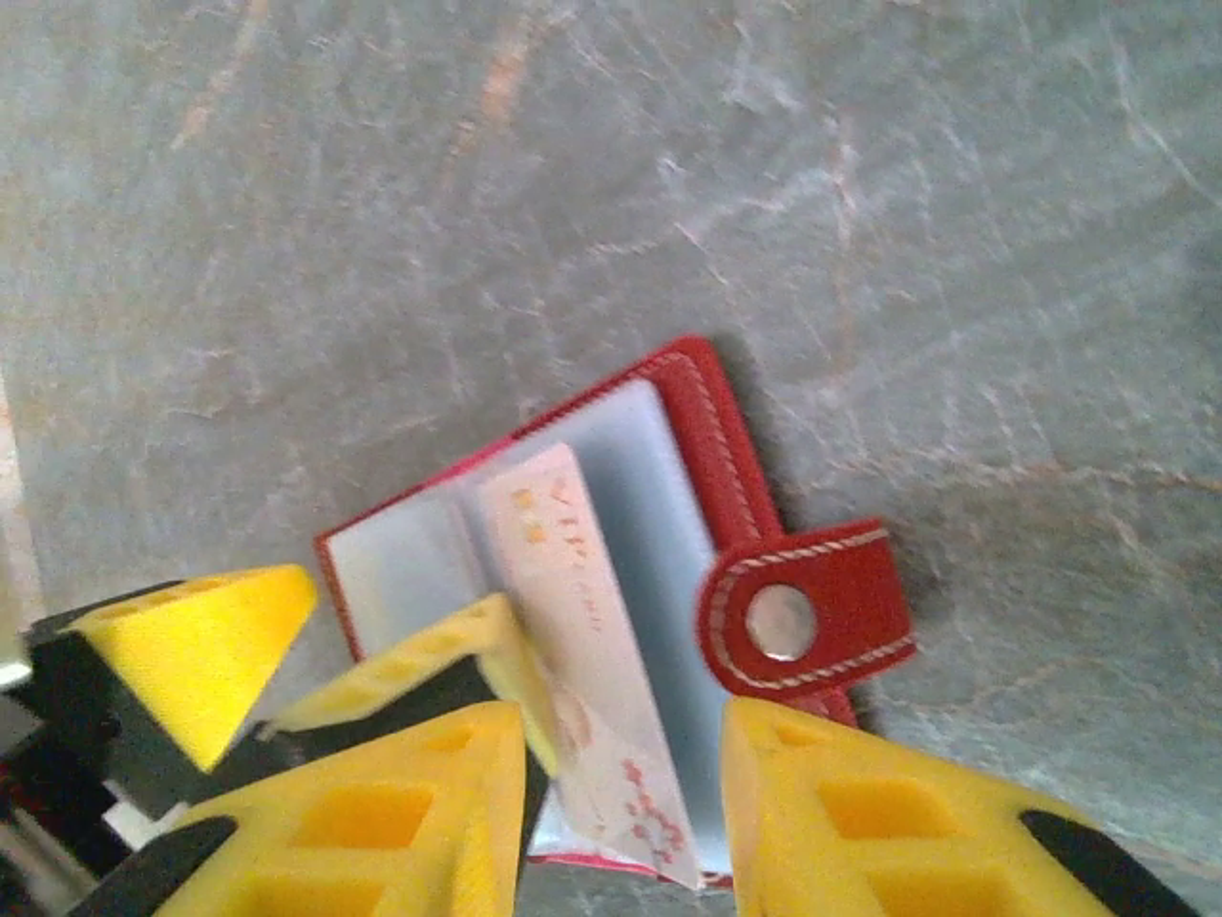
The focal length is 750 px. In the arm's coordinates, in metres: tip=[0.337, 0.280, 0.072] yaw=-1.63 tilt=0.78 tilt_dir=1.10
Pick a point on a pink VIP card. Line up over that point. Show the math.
Pink VIP card: at (621, 801)
Going straight down, the gripper lands at: (824, 614)
Offset right in the image ≈ -0.036 m
Offset up in the image ≈ -0.046 m
Image right, in the arm's axes = (cos(yaw), sin(yaw)) = (cos(-1.63), sin(-1.63)) = (-0.059, -0.998)
Image up, in the arm's axes = (-sin(yaw), cos(yaw)) = (0.998, -0.059)
Move = offset right × image right + offset up × image up = -0.036 × (-0.059, -0.998) + (-0.046) × (0.998, -0.059) = (-0.044, 0.039) m
New position = tip + move = (0.337, 0.280) + (-0.044, 0.039) = (0.293, 0.319) m
Length of the move = √((-0.044)² + 0.039²) = 0.059 m
Already lined up (within 0.02 m)? 0.059 ≥ 0.02, so no
